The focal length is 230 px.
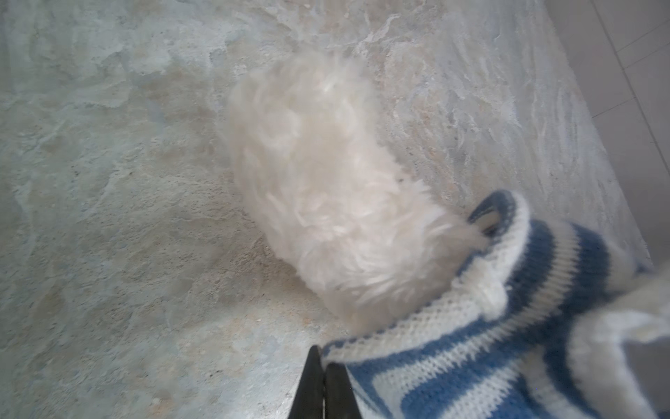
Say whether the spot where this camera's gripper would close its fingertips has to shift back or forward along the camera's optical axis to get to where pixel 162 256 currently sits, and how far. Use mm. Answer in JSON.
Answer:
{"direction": "forward", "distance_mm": 89}

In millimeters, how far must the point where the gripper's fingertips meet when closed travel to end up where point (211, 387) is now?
134

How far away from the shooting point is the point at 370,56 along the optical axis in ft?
1.006

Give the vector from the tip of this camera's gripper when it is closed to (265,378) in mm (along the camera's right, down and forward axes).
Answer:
(-46, 66, 95)

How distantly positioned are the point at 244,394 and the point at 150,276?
0.369ft

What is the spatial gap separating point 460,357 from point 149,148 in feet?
0.812

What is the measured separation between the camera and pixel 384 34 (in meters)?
0.325

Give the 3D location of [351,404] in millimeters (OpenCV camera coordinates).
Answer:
(8, 45, 63)

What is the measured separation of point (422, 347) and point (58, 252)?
23.6 centimetres

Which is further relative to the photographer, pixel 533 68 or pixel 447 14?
pixel 533 68

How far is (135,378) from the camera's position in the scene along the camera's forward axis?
0.163 metres

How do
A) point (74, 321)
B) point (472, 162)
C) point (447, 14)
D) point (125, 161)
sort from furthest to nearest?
point (447, 14) > point (472, 162) > point (125, 161) > point (74, 321)

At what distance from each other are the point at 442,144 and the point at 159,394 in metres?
0.383

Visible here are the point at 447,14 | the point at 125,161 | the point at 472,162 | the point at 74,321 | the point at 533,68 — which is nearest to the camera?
the point at 74,321

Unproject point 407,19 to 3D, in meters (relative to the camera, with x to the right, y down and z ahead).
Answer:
(0.125, -0.285, 0.350)

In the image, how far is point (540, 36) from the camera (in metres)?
0.485

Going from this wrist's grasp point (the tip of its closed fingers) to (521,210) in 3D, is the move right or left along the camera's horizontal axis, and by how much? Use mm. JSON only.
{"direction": "right", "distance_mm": 70}

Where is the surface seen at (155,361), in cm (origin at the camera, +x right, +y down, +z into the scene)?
(-12.1, 9.3, 16.8)

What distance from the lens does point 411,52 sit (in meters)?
0.337

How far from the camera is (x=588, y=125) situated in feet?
1.552

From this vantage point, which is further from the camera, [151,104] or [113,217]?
[151,104]

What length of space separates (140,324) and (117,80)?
0.625 ft

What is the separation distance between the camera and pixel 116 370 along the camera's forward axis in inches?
6.32

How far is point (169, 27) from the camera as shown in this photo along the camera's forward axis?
0.225 m

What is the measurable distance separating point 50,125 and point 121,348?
16.6cm

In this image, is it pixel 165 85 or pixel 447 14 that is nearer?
pixel 165 85

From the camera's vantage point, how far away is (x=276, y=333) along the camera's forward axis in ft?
0.653
